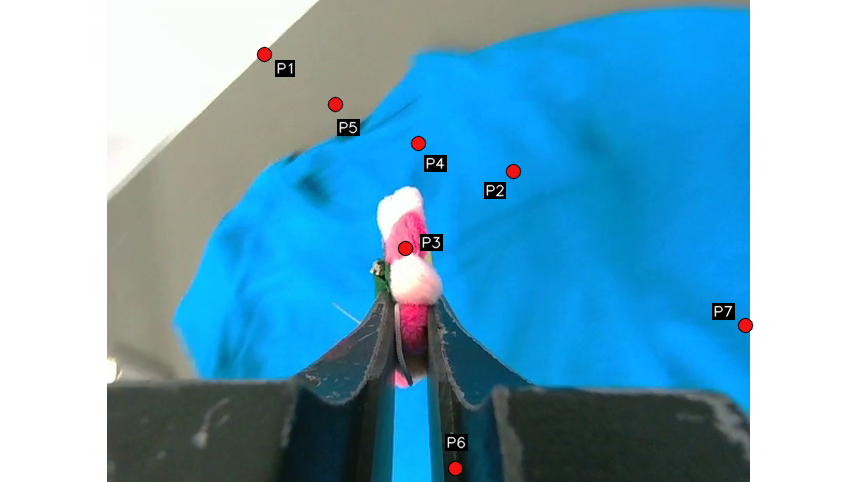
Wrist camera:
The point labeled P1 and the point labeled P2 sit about thirty-two centimetres from each other.
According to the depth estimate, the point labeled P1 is forty-three centimetres from the camera.
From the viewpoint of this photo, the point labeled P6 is six centimetres away.
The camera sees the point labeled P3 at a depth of twelve centimetres.
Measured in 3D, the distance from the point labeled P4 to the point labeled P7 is twenty-one centimetres.
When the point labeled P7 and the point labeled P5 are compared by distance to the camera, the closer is the point labeled P7.
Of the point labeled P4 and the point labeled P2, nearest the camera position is the point labeled P2.
